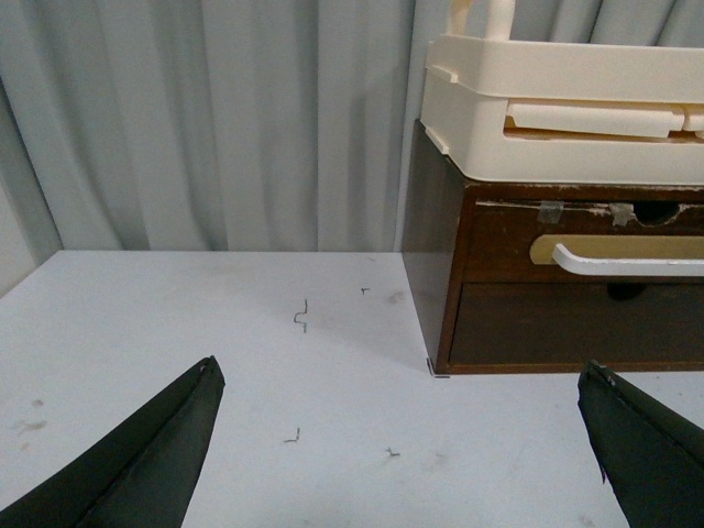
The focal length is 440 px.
Q: Which of pixel 344,259 or pixel 158,32 is the shorter distance from the camera?
A: pixel 158,32
Q: Range to pixel 243,144?
A: 594 mm
Q: Pixel 347,174 — depth?
A: 623 mm
Q: How far from the camera would you say pixel 101,281 is?
A: 611 mm
Q: What distance is pixel 131,153 from the camera at?
A: 592 mm
Q: Quick one: depth of pixel 343,234?
A: 679 mm
